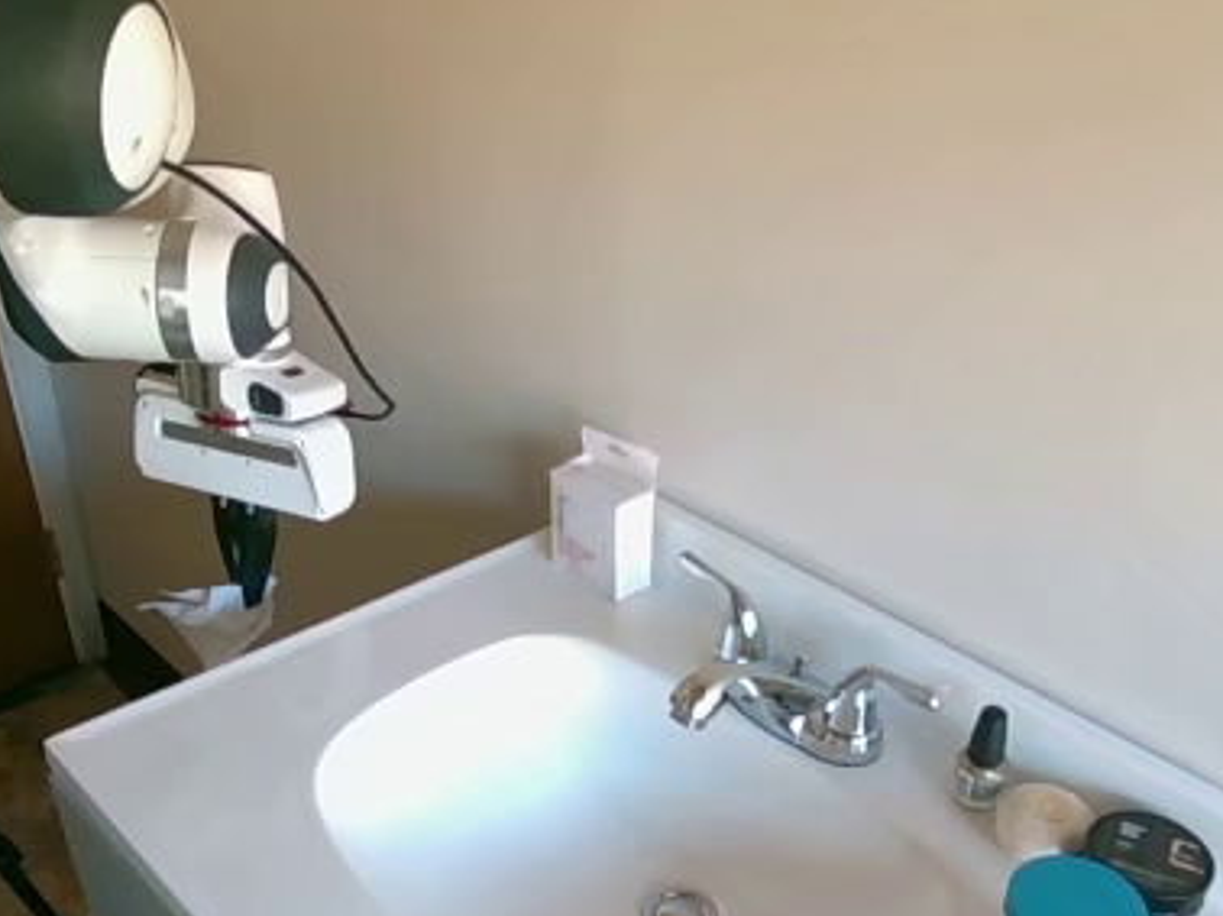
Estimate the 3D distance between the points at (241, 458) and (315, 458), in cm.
8.0
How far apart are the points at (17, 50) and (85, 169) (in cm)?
4.6
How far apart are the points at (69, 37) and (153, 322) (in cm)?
41.3
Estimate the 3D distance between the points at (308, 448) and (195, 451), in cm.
12.3
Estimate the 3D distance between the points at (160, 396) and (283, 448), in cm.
12.3
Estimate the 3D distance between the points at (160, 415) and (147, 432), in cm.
2.3
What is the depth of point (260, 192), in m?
0.907
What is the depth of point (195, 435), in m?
1.009
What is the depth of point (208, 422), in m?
0.976
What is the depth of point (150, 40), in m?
0.477
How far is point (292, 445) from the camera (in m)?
0.962
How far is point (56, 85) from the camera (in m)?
0.444
